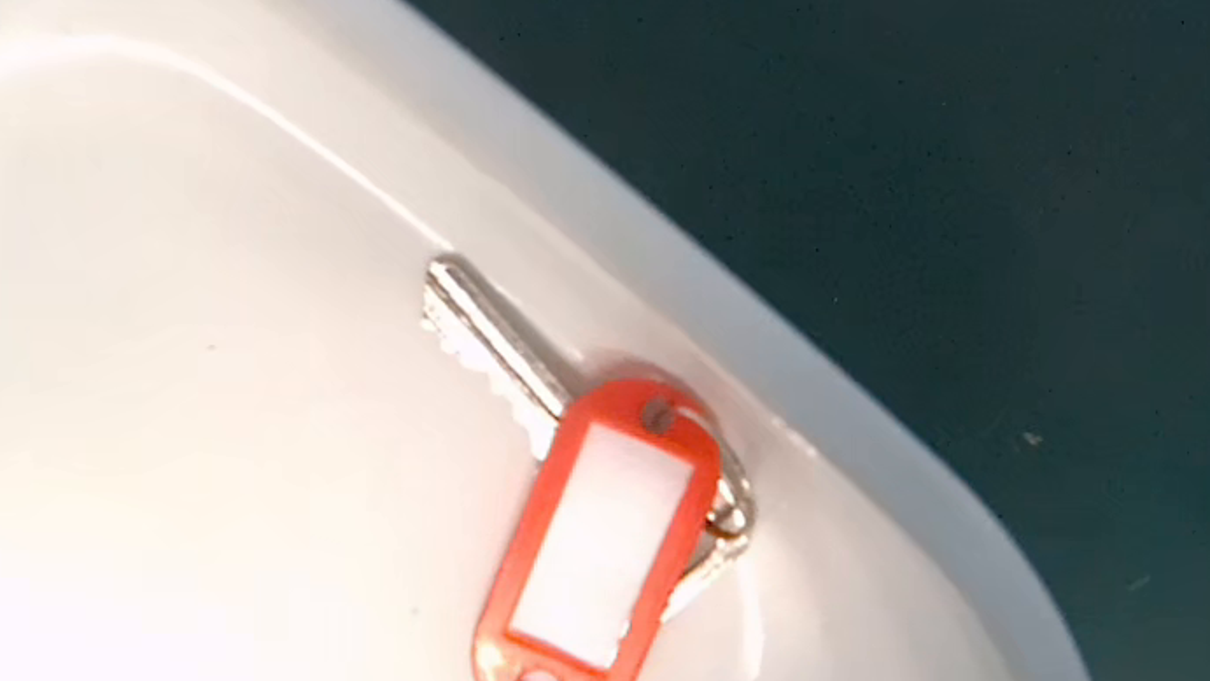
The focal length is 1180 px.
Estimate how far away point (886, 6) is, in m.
0.152
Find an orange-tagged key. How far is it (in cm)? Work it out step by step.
Pixel: (610, 529)
Edge pixels: (518, 524), (673, 588)
Size in the image = sqrt((673 - 518)**2 + (588 - 524)**2) = 168 px
True size ~ 2.2 cm
Depth = focal length * true size / size in the image = 1180 * 2.2 / 168 = 15.5 cm
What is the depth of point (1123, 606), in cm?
16.7
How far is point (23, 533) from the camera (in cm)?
15.4
